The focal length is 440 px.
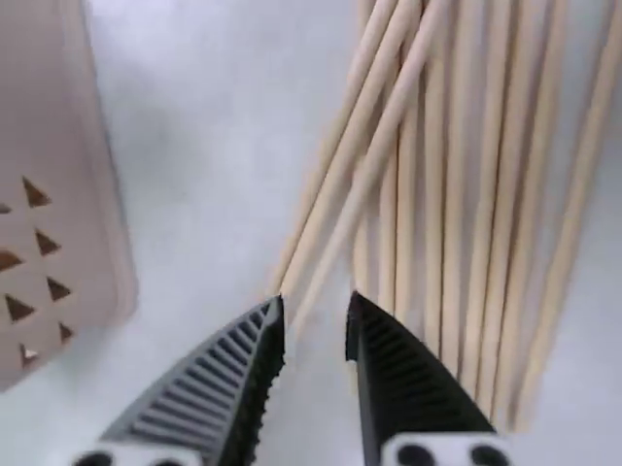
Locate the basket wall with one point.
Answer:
(58,193)

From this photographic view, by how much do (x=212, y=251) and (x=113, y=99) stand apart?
69mm

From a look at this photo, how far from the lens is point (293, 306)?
0.179m

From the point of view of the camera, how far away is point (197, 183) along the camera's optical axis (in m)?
0.172

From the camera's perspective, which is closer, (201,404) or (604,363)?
(201,404)

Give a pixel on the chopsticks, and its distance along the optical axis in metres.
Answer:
(437, 193), 0.154 metres

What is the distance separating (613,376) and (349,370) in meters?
0.095

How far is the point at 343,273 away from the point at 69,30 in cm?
13.6

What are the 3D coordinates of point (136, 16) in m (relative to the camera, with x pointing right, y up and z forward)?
(-0.058, 0.075, 0.157)

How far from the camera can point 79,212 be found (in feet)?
0.563

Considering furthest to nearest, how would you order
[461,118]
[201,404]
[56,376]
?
1. [56,376]
2. [461,118]
3. [201,404]

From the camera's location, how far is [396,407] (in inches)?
3.56

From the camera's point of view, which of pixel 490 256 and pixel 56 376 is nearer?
pixel 490 256

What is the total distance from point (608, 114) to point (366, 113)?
7.5cm

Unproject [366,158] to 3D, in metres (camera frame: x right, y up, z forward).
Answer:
(0.023, 0.024, 0.155)

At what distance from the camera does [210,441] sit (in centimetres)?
8.2

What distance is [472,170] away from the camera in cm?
15.0

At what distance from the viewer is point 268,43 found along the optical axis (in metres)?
0.152

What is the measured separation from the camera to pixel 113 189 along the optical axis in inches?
7.08
